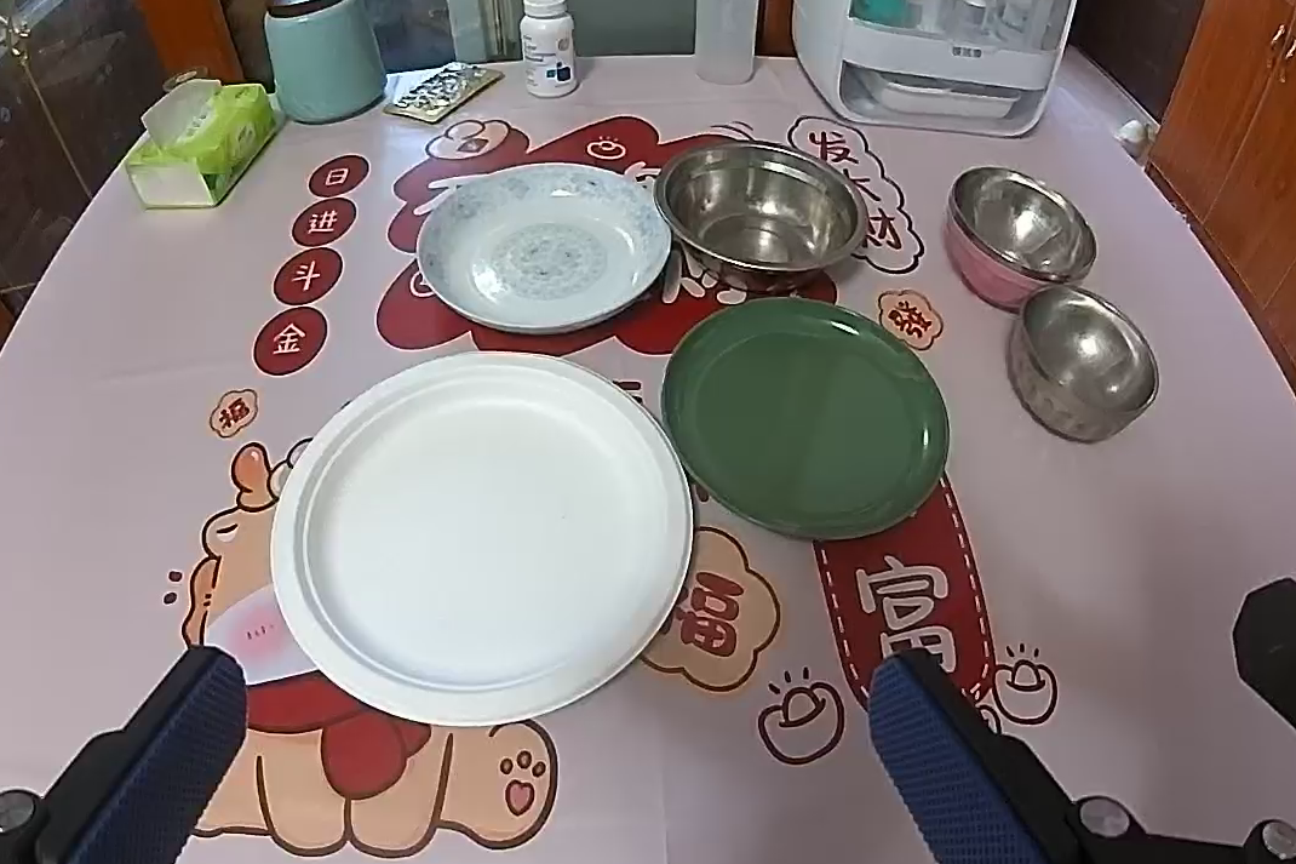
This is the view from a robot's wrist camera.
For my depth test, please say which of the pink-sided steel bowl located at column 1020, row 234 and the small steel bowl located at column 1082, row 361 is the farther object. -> the pink-sided steel bowl
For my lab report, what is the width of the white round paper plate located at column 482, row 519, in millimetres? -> about 229 mm
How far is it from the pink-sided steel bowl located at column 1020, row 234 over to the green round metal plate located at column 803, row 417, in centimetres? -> about 25.7 cm
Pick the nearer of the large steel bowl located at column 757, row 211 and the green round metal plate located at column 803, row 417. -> the green round metal plate
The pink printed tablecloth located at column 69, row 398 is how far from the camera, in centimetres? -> about 49.3 cm
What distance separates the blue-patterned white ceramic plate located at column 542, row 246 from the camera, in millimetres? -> about 528 mm
